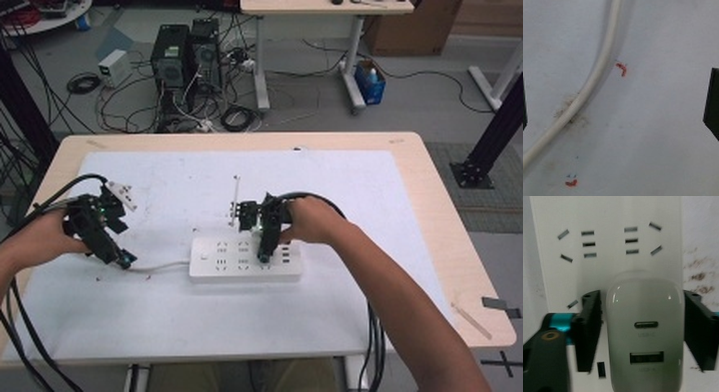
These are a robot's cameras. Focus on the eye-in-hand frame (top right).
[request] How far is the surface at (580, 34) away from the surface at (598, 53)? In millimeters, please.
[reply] 20 millimeters
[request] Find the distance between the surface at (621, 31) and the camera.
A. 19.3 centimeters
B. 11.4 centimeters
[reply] A
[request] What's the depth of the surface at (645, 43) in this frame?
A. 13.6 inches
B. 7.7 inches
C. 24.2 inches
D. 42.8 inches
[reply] B
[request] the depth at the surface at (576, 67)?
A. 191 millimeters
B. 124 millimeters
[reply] A
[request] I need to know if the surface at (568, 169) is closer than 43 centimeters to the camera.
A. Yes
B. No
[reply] A
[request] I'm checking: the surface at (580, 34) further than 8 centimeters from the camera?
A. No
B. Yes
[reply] B
